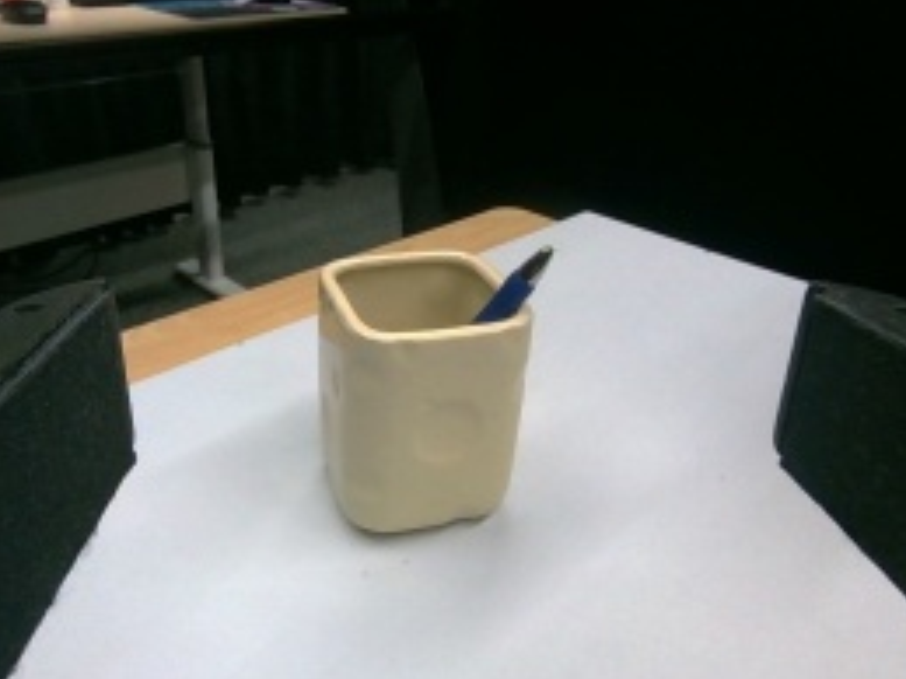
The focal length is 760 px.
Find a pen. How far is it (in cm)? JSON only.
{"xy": [519, 285], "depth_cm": 31.4}
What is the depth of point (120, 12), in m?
1.335
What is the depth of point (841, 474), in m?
0.089
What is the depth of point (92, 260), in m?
2.153
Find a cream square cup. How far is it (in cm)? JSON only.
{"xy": [421, 369], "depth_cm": 30.1}
